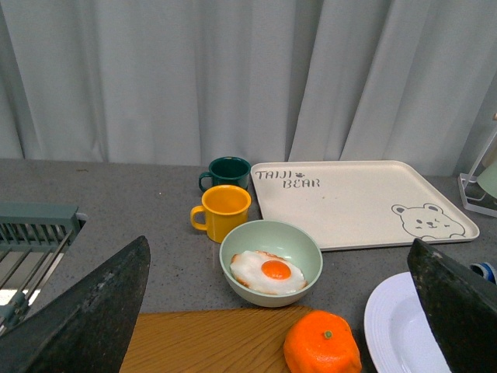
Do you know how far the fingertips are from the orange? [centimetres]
The gap is 23.6 cm.
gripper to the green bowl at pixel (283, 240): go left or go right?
Hmm, right.
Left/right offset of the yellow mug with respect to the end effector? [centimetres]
From here, 4.6 cm left.
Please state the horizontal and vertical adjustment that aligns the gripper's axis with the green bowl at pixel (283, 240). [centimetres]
The gripper should go 4.3 cm right and 22.5 cm down.
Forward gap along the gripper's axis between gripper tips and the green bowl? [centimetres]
The green bowl is 28.1 cm ahead.
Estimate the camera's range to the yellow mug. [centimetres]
Roughly 51.2 cm from the viewpoint.
